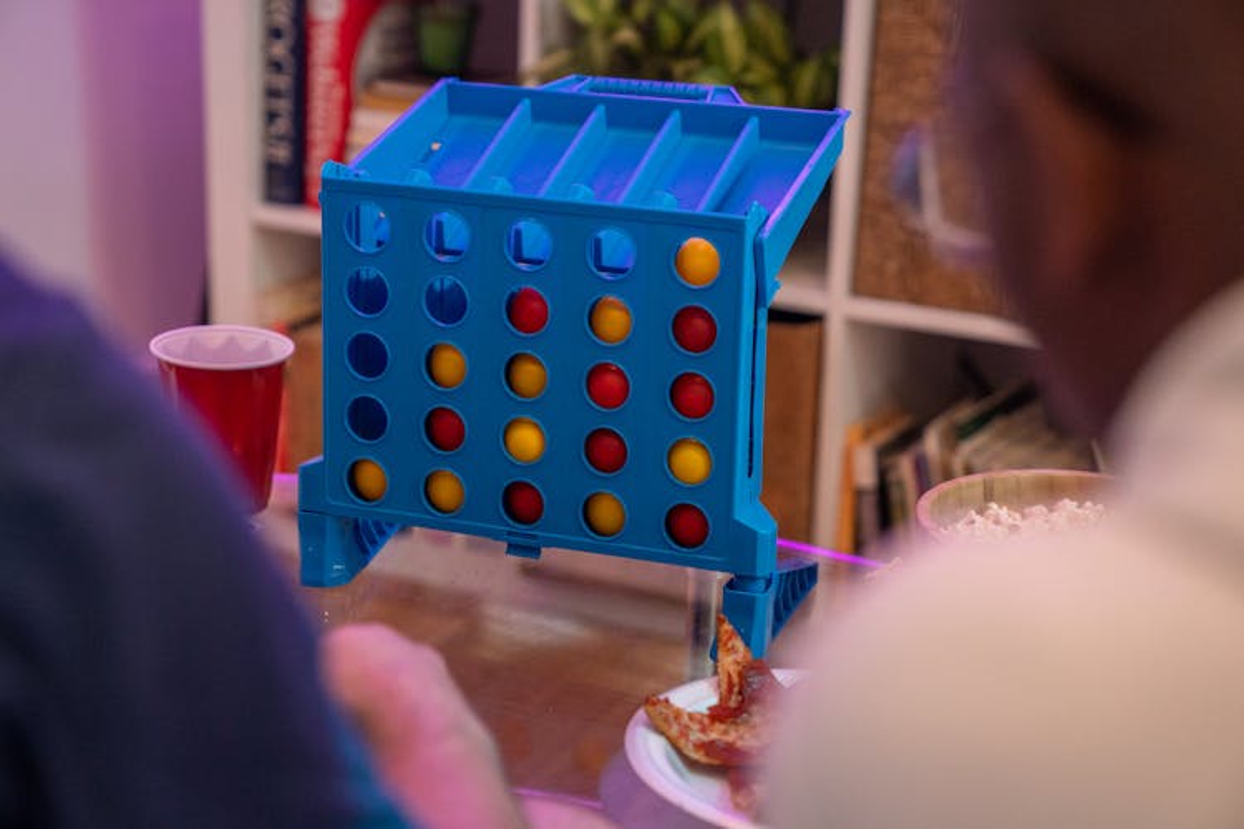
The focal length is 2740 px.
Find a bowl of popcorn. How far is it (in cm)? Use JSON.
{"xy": [1012, 503], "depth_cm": 170.1}
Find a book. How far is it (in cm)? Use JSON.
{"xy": [850, 475], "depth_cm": 289.3}
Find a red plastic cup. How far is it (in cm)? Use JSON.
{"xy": [231, 392], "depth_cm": 179.3}
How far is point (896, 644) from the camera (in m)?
1.056
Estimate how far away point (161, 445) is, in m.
0.932
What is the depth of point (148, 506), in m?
0.926
